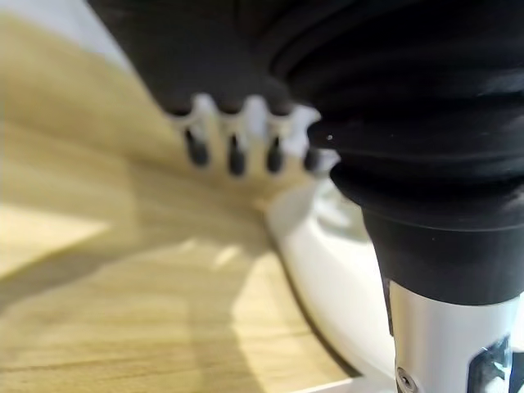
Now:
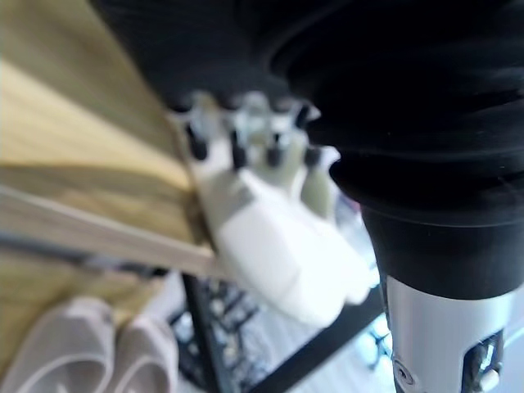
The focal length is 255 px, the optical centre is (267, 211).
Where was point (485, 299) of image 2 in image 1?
on the gripper
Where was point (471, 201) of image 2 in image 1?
on the gripper
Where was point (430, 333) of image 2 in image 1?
moved
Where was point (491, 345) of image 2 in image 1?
on the gripper
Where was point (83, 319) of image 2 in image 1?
out of view
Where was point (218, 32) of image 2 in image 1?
on the gripper
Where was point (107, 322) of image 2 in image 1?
out of view
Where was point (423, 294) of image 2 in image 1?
on the gripper
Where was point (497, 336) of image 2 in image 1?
on the gripper
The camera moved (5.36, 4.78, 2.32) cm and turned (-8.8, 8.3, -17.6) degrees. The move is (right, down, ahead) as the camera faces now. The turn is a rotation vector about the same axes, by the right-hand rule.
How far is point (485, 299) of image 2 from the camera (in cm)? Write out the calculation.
Match in image 1: it moves with the camera, so can't triangulate
Depth ≈ 8.0 cm
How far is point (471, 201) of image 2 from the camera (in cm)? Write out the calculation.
Match in image 1: it moves with the camera, so can't triangulate
Depth ≈ 6.0 cm
